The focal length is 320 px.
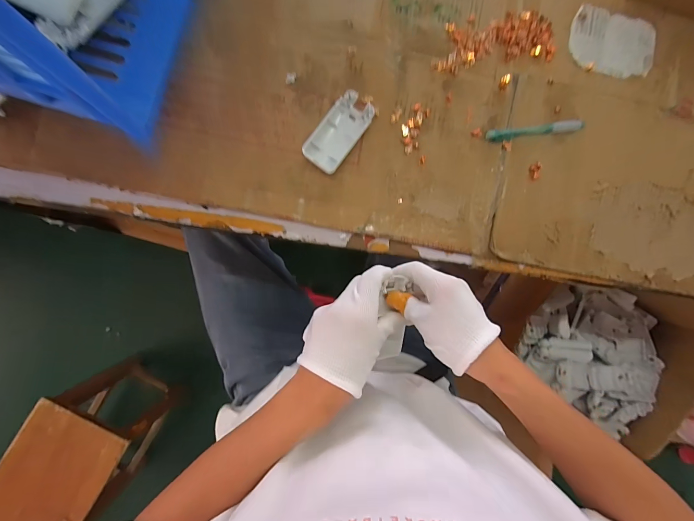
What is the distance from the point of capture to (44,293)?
1.433 meters

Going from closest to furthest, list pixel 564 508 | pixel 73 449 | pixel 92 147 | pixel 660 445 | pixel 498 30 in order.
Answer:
pixel 564 508 < pixel 92 147 < pixel 498 30 < pixel 660 445 < pixel 73 449

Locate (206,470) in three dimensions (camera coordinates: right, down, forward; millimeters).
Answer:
(-131, 195, 292)

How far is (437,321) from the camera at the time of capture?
0.299m

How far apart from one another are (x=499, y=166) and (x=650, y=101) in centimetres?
22.2

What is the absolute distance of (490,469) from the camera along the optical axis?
25.4 cm

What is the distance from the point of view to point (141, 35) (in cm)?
34.1

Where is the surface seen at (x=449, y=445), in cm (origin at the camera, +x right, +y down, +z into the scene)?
(9.1, 16.3, 27.8)

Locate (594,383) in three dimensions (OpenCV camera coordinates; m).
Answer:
(0.475, 0.235, 0.604)

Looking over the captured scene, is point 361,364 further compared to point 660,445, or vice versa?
point 660,445

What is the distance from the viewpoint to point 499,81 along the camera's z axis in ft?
1.299

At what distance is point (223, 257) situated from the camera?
1.741 ft

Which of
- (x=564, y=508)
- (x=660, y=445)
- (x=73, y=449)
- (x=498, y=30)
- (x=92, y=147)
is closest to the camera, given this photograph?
(x=564, y=508)

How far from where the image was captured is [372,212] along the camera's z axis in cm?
39.2

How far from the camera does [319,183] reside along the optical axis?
0.386 m

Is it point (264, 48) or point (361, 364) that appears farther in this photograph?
point (264, 48)

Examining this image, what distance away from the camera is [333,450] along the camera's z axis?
0.280 metres

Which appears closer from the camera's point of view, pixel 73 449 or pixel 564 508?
pixel 564 508

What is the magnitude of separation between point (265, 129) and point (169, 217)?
157 mm

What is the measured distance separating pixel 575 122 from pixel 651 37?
15.9 cm

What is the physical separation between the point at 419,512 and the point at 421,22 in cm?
50.2

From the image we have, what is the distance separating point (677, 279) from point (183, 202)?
637 millimetres

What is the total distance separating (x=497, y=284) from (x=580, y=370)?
0.220m
